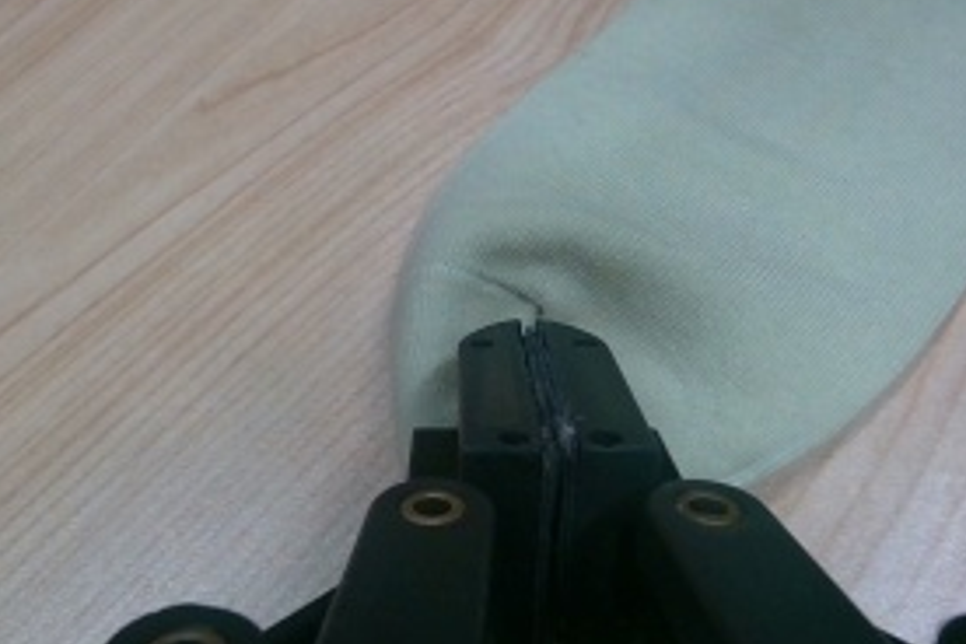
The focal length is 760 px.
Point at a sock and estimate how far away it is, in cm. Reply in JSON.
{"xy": [740, 197], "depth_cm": 12.4}
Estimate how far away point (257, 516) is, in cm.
11.1
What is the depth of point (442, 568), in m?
0.063
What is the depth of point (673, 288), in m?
0.101
